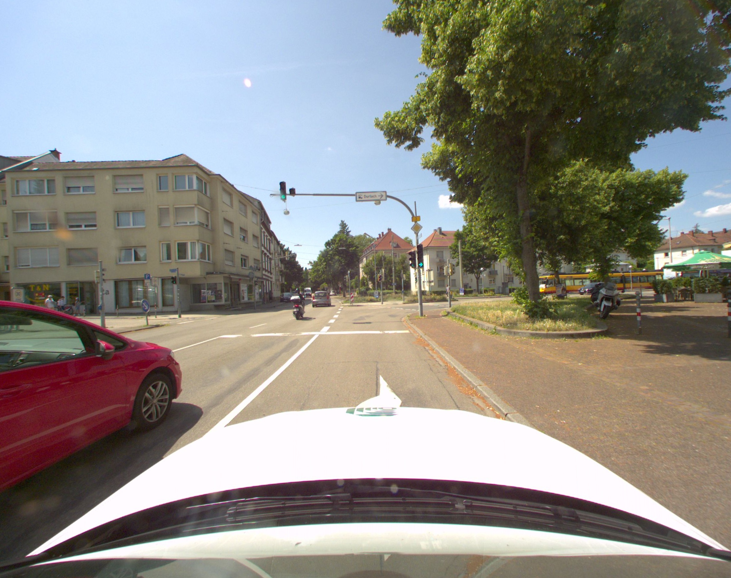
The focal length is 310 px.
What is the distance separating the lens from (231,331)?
12254mm

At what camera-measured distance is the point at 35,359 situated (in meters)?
2.40

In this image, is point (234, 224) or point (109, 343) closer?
point (109, 343)

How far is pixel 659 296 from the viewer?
18422mm

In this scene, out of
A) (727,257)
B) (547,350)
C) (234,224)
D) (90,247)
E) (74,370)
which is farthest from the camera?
(234,224)

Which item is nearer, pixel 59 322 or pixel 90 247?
pixel 59 322

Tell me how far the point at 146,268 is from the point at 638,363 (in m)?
31.0

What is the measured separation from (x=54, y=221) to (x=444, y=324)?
33.1 metres

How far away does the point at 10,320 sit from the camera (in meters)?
2.41

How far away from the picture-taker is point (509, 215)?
10.1 metres

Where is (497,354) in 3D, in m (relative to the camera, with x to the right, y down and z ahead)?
(2.71, 1.33, 6.34)

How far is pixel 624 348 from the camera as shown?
6081mm

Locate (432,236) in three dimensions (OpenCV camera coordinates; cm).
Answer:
(1439, -1107, 6644)

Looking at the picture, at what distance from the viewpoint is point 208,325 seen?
1504 centimetres

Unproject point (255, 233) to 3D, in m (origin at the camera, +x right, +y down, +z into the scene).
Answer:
(-13.88, -6.90, 39.23)

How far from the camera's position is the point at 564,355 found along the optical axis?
5.79 meters

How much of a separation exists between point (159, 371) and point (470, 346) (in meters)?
6.16

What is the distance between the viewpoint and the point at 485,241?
1971cm

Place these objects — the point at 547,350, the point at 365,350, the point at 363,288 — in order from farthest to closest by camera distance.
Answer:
the point at 363,288
the point at 365,350
the point at 547,350

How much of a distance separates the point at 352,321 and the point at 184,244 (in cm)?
1955

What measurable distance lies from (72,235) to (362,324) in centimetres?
2803

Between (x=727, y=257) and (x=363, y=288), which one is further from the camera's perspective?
(x=363, y=288)

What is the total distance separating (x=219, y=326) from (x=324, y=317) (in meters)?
5.50
